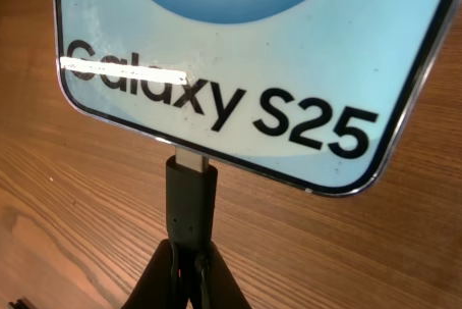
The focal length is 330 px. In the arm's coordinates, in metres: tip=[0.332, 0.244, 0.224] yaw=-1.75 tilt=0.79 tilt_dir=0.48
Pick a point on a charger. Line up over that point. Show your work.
Charger: pixel (190, 202)
Spot straight below the gripper: (329, 212)
Error right in the image: about 0.008 m (measured parallel to the ground, though from here the point appears left of the landing spot)
Error up in the image: about 0.016 m
Image right, in the arm's axes = (cos(yaw), sin(yaw)) = (cos(-1.75), sin(-1.75)) = (-0.178, -0.984)
Image up, in the arm's axes = (-sin(yaw), cos(yaw)) = (0.984, -0.178)
Move = error right * image right + error up * image up = 0.008 * (-0.178, -0.984) + 0.016 * (0.984, -0.178) = (0.014, -0.011) m
Target = tip + move = (0.332, 0.244) + (0.014, -0.011) = (0.346, 0.233) m
Distance to move = sqrt(0.014^2 + (-0.011)^2) = 0.018 m
Lined up to begin with (within 0.02 m)? 0.018 < 0.02, so yes
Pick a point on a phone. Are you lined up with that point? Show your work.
Phone: pixel (253, 33)
Spot straight below the gripper: (329, 212)
Error right in the image: about 0.035 m (measured parallel to the ground, though from here the point appears left of the landing spot)
Error up in the image: about 0.044 m
Image right, in the arm's axes = (cos(yaw), sin(yaw)) = (cos(-1.75), sin(-1.75)) = (-0.178, -0.984)
Image up, in the arm's axes = (-sin(yaw), cos(yaw)) = (0.984, -0.178)
Move = error right * image right + error up * image up = 0.035 * (-0.178, -0.984) + 0.044 * (0.984, -0.178) = (0.037, -0.042) m
Target = tip + move = (0.332, 0.244) + (0.037, -0.042) = (0.369, 0.202) m
Distance to move = sqrt(0.037^2 + (-0.042)^2) = 0.056 m
Lined up (within 0.02 m)? 0.056 >= 0.02, so no
